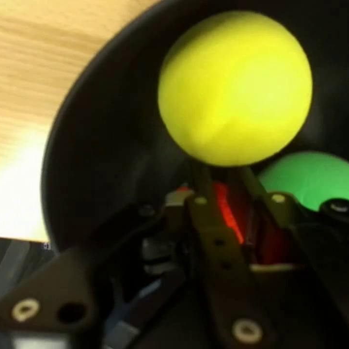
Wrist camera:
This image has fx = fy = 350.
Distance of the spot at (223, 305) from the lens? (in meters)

0.077 m

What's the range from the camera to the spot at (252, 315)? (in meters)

0.075 m

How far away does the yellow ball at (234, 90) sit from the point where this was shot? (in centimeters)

12.7 cm

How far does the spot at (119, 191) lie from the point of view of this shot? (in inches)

6.5 in

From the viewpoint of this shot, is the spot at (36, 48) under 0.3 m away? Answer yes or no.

Yes

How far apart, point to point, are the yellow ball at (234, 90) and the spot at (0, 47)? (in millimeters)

108 mm

